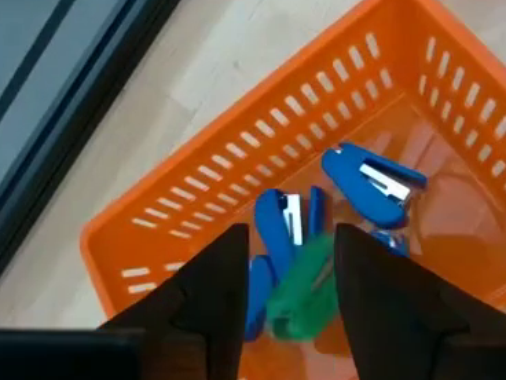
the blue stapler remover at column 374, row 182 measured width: 2 centimeters.
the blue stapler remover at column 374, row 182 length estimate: 4 centimeters.
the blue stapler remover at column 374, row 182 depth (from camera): 17 centimeters.
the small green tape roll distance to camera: 17 centimeters.
